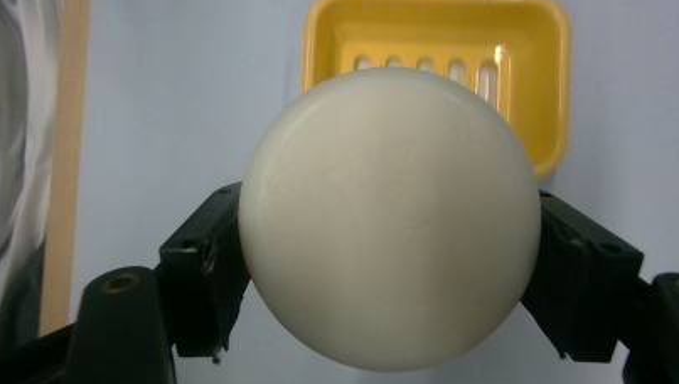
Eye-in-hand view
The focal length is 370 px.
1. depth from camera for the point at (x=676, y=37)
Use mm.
Approximately 208 millimetres
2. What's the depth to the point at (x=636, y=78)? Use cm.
Approximately 21 centimetres
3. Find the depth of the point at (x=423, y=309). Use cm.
Approximately 7 centimetres
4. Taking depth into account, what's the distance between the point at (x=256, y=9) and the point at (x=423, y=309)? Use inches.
Approximately 8 inches
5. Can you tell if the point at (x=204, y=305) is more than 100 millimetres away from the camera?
No
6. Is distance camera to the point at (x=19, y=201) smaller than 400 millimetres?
Yes
